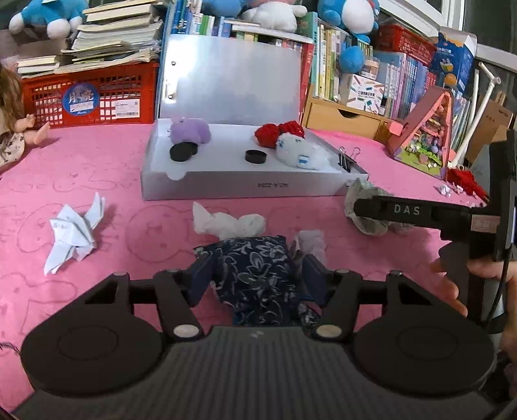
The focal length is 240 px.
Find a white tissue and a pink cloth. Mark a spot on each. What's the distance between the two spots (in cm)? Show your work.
White tissue: pixel (221, 225), depth ≈ 19.2 cm
Pink cloth: pixel (142, 238), depth ≈ 19.7 cm
Offset across the image ≈ 7.5 cm
Depth offset = 19.7 − 19.2 = 0.5 cm
Distance = √(offset across the image² + depth offset²) = √(7.5² + 0.5²) = 7.5 cm
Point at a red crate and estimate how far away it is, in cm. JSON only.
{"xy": [392, 37], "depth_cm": 54.6}
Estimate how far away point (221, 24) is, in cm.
43.6
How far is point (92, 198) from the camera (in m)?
0.227
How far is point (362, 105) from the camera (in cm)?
59.5
